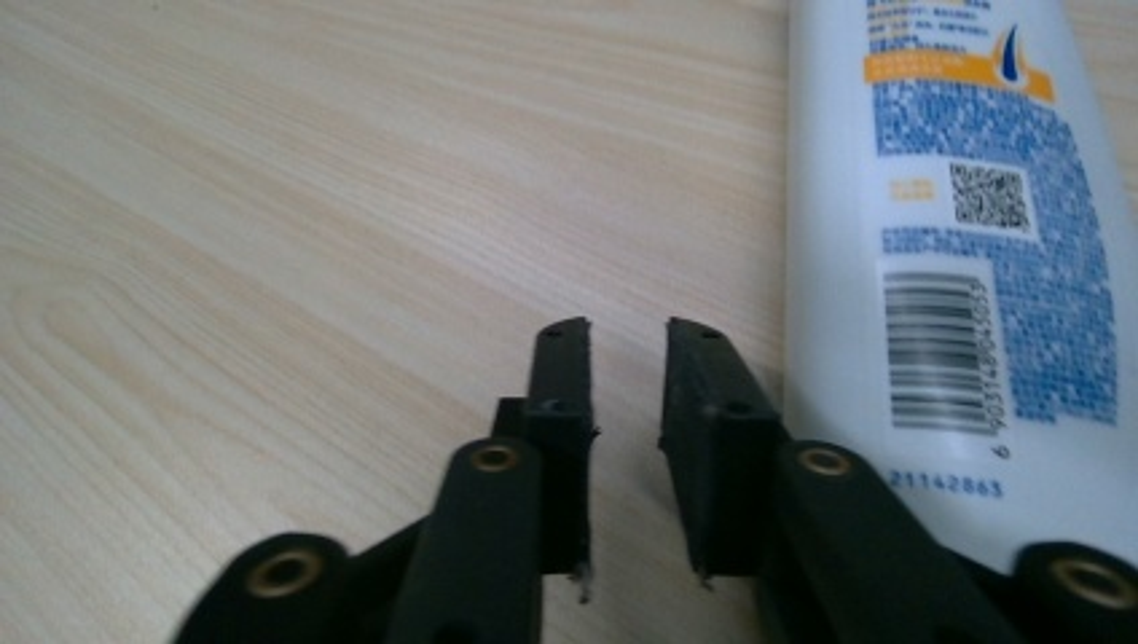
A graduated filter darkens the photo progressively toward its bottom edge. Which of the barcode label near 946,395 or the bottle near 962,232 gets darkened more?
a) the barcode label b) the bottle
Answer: a)
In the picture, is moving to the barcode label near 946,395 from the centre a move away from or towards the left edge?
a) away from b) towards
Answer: a)
